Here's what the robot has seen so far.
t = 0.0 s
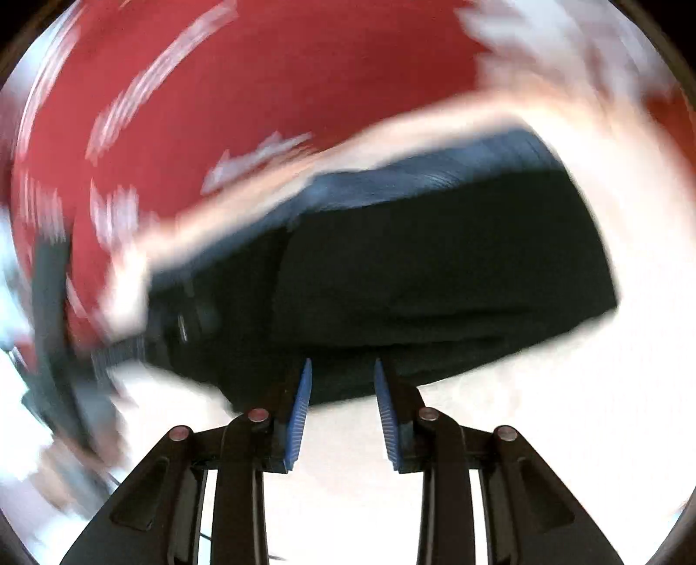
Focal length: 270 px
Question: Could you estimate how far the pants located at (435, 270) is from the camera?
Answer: ~16.2 cm

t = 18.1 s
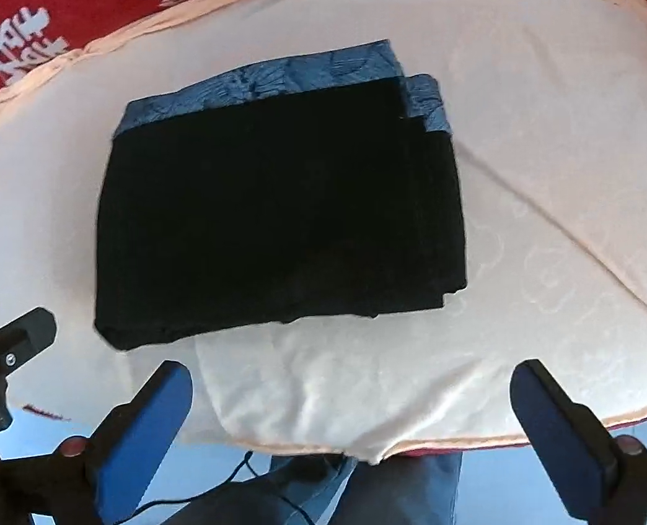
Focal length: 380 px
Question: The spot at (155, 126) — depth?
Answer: ~28.2 cm

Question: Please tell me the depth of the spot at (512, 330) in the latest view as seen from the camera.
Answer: ~27.3 cm

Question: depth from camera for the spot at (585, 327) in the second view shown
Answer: ~25.8 cm

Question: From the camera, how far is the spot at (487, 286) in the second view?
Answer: ~28.0 cm

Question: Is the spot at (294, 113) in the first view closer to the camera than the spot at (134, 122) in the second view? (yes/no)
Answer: yes

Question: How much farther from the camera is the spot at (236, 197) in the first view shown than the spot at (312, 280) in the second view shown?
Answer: 8.6 cm

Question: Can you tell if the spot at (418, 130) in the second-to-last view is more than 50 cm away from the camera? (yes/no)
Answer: no

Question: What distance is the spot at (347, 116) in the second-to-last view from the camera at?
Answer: ~22.2 cm

